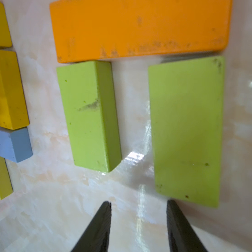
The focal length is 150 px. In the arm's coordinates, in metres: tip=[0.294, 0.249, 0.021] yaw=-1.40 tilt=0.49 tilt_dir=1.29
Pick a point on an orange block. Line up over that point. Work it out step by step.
Orange block: at (139, 24)
Spot straight below the gripper: (144, 199)
Gap right in the picture: about 0.004 m
Gap up in the picture: about 0.095 m
Picture right, in the arm's axes = (cos(yaw), sin(yaw)) = (cos(-1.40), sin(-1.40)) = (0.170, -0.985)
Picture up, in the arm's axes = (-sin(yaw), cos(yaw)) = (0.985, 0.170)
Move = gap right * picture right + gap up * picture up = 0.004 * (0.170, -0.985) + 0.095 * (0.985, 0.170) = (0.094, 0.012) m
Goal = tip + move = (0.294, 0.249) + (0.094, 0.012) = (0.388, 0.261) m
Length of the move = sqrt(0.094^2 + 0.012^2) = 0.095 m
Lined up before moving (within 0.02 m)? 0.095 >= 0.02, so no
